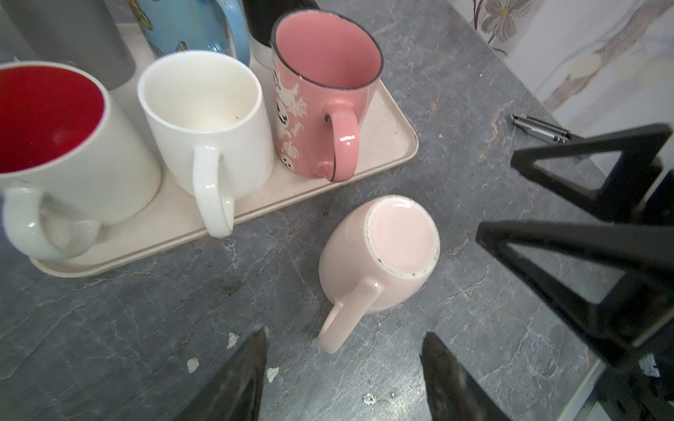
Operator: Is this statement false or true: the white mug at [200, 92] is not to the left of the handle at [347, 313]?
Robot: false
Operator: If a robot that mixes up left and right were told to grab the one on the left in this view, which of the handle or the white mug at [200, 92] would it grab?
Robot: the handle
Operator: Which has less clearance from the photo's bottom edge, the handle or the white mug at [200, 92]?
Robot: the handle
